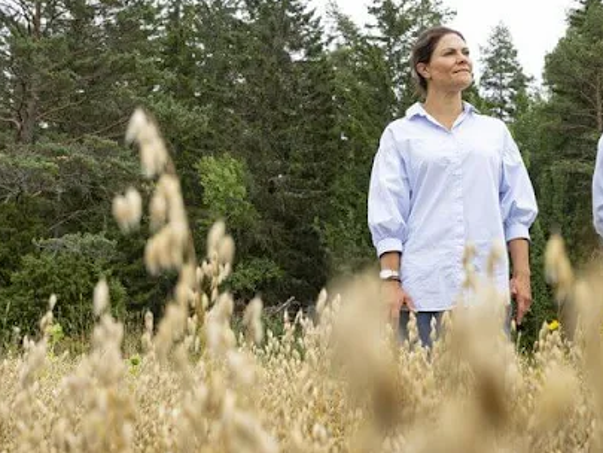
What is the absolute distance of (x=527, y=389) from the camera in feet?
6.15

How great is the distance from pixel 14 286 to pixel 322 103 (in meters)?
13.2

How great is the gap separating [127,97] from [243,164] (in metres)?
4.66

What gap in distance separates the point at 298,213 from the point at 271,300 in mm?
3071

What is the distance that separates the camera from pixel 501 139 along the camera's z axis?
3.14m

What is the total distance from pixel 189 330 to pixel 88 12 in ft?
68.2

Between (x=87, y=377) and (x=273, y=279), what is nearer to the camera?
(x=87, y=377)

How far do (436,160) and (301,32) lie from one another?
25.2 metres

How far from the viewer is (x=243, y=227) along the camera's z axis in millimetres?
24325

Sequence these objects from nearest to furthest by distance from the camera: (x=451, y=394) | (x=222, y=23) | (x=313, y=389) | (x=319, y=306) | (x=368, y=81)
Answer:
1. (x=451, y=394)
2. (x=319, y=306)
3. (x=313, y=389)
4. (x=368, y=81)
5. (x=222, y=23)

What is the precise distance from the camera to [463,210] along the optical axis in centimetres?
298

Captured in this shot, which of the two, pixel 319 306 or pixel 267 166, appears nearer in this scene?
pixel 319 306

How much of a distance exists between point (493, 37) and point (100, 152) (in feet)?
76.4

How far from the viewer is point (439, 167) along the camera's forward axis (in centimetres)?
303

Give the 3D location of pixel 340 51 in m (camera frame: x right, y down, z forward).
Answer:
(1.43, -6.44, 29.29)

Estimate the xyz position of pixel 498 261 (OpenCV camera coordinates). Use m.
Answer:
(0.17, 0.03, 0.69)

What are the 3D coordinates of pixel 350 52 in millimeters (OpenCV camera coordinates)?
(1793, -6304, 28902)

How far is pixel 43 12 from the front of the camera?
20.2 meters

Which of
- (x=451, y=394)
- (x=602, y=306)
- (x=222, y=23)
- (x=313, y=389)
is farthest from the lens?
(x=222, y=23)

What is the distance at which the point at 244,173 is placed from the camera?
2418 centimetres

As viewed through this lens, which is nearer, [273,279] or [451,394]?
[451,394]

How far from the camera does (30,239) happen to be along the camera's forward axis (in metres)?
18.1

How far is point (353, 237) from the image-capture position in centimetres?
2082
